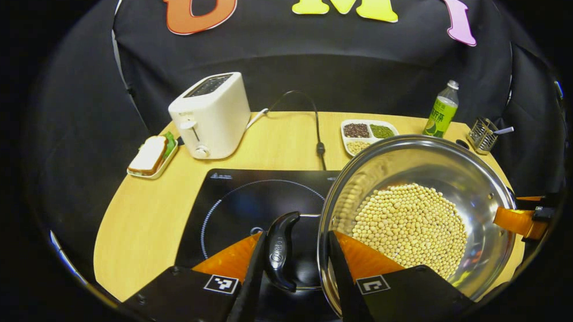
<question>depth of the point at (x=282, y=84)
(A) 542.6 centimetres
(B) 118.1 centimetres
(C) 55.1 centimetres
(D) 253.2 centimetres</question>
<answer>C</answer>
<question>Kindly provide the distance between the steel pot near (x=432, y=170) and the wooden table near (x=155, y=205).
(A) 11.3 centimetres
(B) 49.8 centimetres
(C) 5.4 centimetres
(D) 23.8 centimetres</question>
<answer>B</answer>
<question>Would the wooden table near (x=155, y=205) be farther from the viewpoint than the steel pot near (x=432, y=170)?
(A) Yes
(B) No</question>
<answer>A</answer>
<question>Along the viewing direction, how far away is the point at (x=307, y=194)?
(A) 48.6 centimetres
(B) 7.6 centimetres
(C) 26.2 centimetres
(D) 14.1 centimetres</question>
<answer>C</answer>
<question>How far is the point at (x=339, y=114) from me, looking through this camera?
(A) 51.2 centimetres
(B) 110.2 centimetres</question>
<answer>A</answer>
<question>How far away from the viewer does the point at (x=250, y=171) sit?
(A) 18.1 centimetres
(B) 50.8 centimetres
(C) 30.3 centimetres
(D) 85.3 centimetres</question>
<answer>C</answer>
